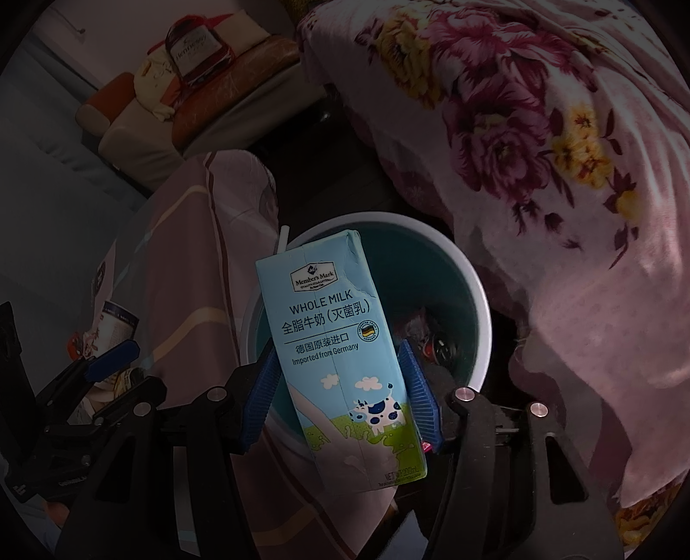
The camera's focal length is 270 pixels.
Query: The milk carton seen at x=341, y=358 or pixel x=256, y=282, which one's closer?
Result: the milk carton seen at x=341, y=358
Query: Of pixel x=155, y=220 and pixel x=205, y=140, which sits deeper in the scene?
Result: pixel x=205, y=140
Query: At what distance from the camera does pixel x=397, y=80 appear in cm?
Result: 23.0 centimetres
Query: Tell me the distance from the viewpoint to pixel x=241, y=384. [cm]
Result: 8.4 centimetres
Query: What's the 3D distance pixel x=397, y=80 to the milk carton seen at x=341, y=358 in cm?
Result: 29.0 centimetres
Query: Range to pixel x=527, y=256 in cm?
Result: 19.4 centimetres
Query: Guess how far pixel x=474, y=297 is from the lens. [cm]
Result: 18.7 centimetres
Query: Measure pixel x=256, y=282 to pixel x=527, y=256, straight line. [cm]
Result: 31.4 centimetres
